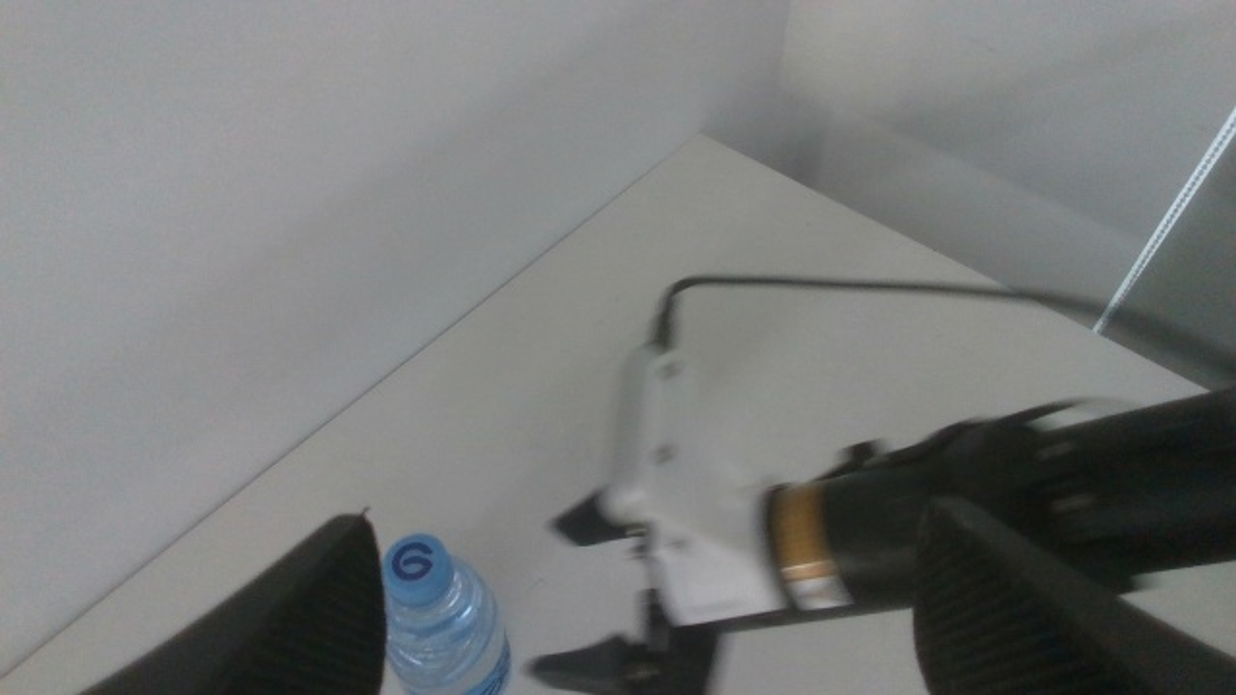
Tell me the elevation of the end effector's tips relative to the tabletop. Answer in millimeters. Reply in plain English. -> The tips are 446 mm up.
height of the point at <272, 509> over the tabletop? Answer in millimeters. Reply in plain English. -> Its height is 0 mm.
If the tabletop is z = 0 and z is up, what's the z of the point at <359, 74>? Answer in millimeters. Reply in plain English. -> Its height is 252 mm.
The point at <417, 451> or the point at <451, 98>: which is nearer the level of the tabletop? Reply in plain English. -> The point at <417, 451> is lower.
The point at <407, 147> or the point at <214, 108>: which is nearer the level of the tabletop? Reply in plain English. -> It's the point at <407, 147>.
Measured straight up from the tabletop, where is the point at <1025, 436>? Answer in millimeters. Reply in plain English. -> It's 287 mm up.
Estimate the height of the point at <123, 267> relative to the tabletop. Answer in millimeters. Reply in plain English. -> Its height is 221 mm.
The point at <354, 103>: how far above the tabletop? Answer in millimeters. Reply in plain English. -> Its height is 236 mm.
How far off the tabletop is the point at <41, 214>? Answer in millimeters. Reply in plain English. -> It's 273 mm up.
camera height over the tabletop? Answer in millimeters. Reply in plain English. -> It's 557 mm up.
